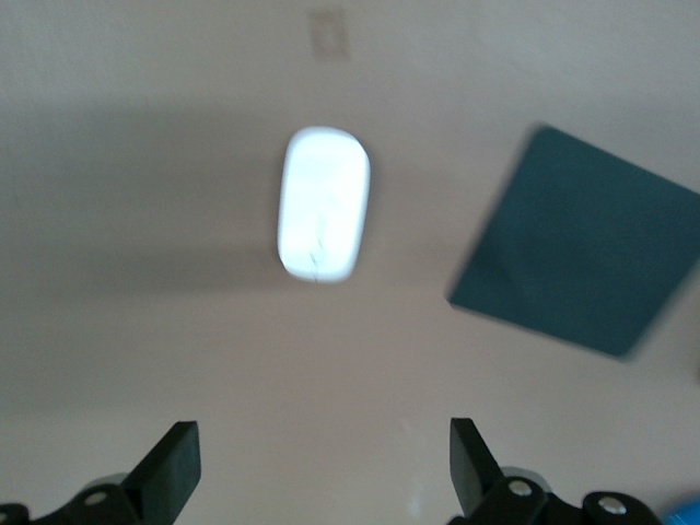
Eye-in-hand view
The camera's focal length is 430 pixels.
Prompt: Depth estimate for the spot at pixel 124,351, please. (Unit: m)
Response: 0.368 m

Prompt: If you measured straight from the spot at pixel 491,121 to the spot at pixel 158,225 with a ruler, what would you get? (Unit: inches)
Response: 10.5 in

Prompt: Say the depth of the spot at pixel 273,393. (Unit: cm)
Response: 39.8 cm

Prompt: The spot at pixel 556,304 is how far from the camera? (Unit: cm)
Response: 38.2 cm

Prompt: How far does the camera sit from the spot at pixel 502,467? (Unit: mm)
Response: 460 mm

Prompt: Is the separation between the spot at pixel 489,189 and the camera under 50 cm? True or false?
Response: true

